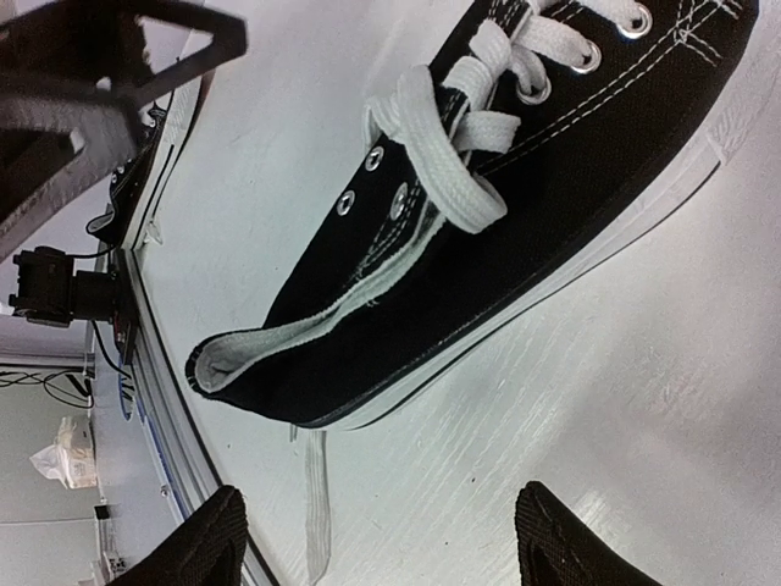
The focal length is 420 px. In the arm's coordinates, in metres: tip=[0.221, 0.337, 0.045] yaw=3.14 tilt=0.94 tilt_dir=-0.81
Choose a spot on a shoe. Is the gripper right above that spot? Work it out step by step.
Shoe: pixel (559, 125)
Spot straight below the gripper: (490, 464)
Error right in the picture: about 0.044 m
Error up in the picture: about 0.087 m
Picture right, in the arm's axes = (cos(yaw), sin(yaw)) = (cos(3.14), sin(3.14)) = (-1.000, 0.002)
Picture up, in the arm's axes = (-sin(yaw), cos(yaw)) = (-0.002, -1.000)
Move = error right * picture right + error up * picture up = 0.044 * (-1.000, 0.002) + 0.087 * (-0.002, -1.000) = (-0.044, -0.087) m
Goal = tip + move = (0.221, 0.337) + (-0.044, -0.087) = (0.177, 0.250) m
Distance to move = sqrt((-0.044)^2 + (-0.087)^2) = 0.097 m
Lined up (within 0.02 m)? 0.097 >= 0.02, so no
